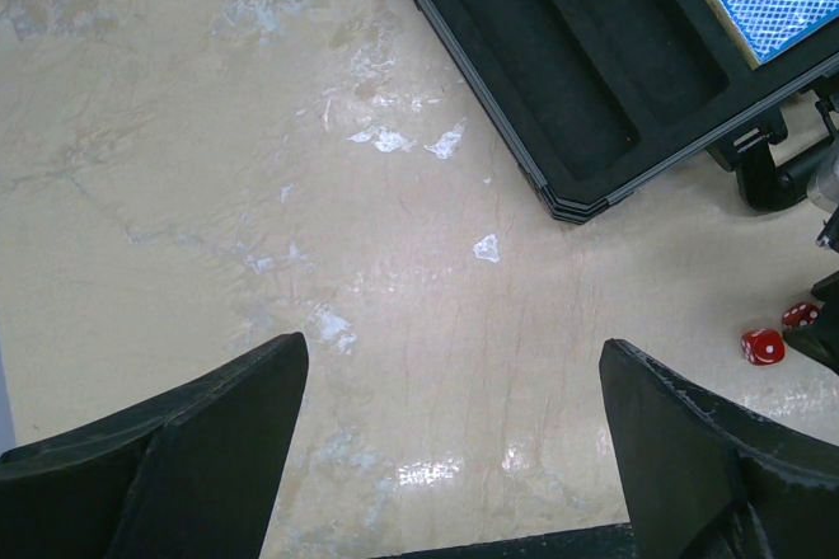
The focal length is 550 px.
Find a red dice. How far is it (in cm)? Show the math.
Location: (763, 342)
Opposite edges: (743, 347), (784, 347)
Size in pixels = 784 - 743 = 41 px
True size ~ 2.2 cm
Depth = focal length * true size / size in pixels = 550 * 2.2 / 41 = 29.5 cm
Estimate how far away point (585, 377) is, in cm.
33.5
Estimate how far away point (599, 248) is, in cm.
33.4
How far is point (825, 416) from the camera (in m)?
0.32
